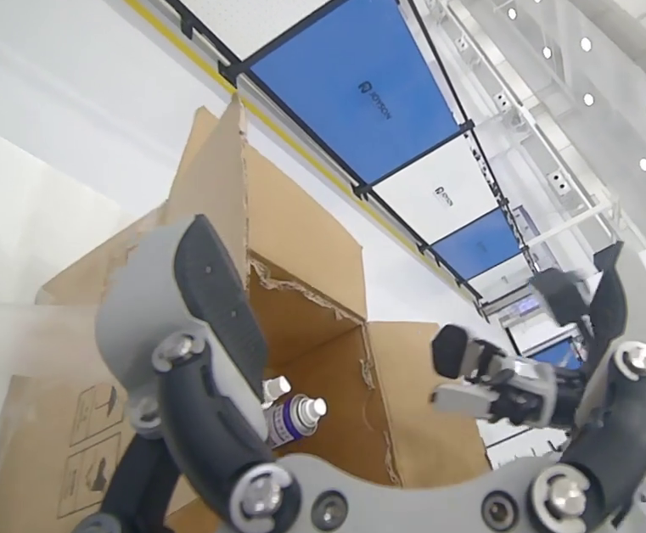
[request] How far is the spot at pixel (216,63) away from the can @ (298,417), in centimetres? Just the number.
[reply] 239.0
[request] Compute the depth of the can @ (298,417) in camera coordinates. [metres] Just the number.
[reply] 0.456
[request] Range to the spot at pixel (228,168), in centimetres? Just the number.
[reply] 24.8
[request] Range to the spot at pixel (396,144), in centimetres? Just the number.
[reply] 308.0
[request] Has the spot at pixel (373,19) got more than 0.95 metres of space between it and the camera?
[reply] Yes
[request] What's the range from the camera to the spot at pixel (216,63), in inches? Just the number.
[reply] 93.0
